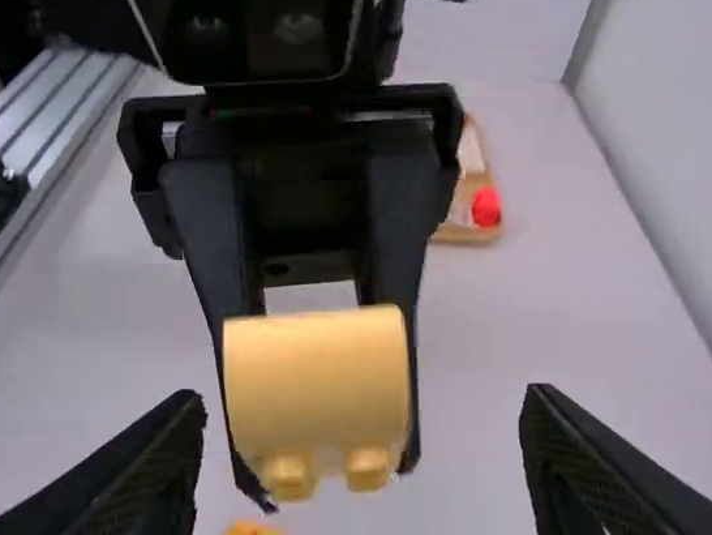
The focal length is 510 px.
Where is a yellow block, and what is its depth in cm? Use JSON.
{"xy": [316, 381], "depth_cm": 8.8}
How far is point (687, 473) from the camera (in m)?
0.397
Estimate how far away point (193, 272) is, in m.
0.124
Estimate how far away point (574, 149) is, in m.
0.716
